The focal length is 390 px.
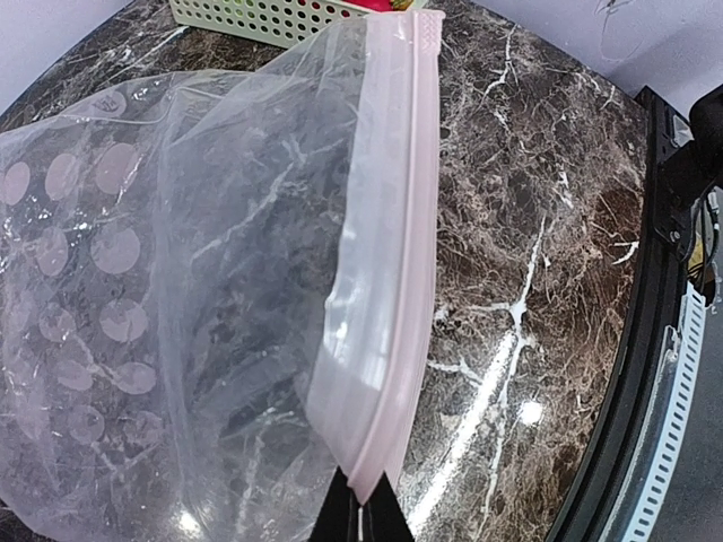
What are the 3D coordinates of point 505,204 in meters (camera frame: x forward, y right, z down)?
(0.324, 0.137, -0.060)

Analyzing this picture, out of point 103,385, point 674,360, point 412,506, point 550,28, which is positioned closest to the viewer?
point 412,506

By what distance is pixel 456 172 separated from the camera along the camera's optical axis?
0.329 m

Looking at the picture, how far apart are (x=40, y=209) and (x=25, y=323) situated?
10.1 cm

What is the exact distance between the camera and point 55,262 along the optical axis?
0.817 ft

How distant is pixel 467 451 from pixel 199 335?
8.06 inches

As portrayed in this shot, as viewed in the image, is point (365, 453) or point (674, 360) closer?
point (365, 453)

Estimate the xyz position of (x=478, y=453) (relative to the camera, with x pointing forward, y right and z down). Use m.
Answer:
(0.249, 0.091, 0.130)

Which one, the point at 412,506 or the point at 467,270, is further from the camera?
the point at 467,270

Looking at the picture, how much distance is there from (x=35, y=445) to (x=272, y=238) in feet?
0.821

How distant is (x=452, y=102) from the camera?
1.185 ft

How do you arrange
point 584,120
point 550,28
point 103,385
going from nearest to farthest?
point 103,385, point 584,120, point 550,28

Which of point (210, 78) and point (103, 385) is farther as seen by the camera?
point (210, 78)

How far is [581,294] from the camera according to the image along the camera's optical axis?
0.302 metres

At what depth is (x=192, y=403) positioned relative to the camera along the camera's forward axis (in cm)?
23.5

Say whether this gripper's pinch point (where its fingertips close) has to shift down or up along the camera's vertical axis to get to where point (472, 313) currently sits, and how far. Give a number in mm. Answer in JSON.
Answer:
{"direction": "up", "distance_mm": 23}

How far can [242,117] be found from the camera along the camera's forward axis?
31.3cm

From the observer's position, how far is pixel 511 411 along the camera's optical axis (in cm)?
26.2

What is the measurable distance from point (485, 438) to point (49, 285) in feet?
1.164

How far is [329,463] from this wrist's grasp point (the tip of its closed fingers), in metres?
0.158

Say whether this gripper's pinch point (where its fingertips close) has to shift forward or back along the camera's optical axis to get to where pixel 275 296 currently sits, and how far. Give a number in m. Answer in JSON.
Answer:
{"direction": "forward", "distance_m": 0.173}

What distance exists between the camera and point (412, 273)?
0.093 m

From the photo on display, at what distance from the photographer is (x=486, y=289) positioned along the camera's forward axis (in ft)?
0.963

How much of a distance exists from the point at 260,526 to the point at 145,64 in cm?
45.0

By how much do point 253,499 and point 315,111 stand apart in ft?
1.027

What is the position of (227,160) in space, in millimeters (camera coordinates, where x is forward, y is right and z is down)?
(297, -101, -91)

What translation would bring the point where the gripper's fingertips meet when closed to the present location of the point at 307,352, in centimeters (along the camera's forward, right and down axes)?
(16.0, -3.2, -0.1)
